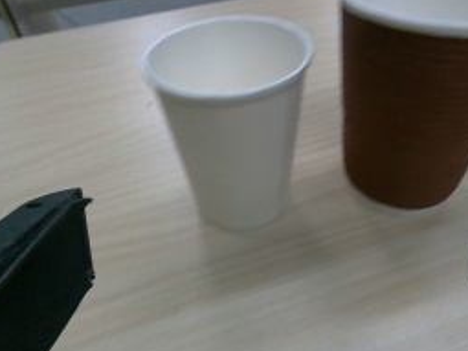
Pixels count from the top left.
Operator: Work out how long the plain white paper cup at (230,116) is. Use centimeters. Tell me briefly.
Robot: close to 10.4 cm
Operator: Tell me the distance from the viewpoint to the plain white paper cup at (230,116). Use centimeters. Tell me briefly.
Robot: 15.7 cm, roughly.
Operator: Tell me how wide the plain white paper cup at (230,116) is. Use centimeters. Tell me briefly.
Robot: roughly 6.2 cm
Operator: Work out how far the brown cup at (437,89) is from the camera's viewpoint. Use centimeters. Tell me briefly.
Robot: 15.9 cm from the camera.
